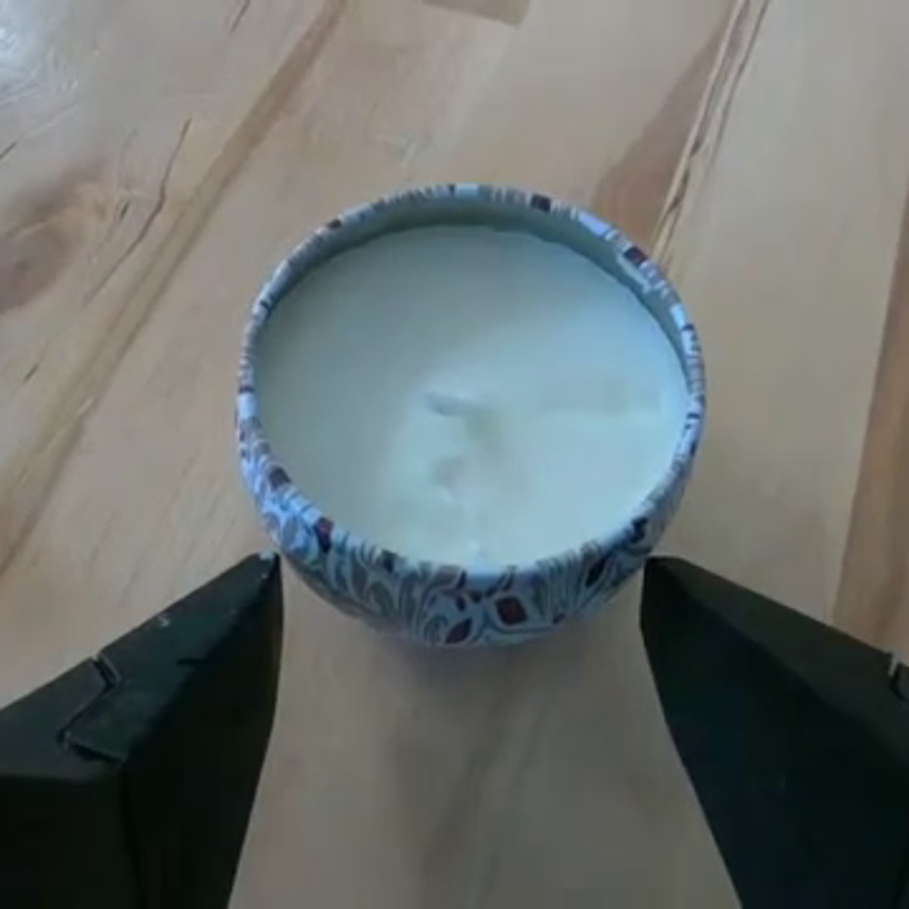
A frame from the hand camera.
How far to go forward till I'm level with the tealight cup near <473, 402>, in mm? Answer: 11
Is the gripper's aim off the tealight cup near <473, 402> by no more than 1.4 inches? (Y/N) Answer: Y
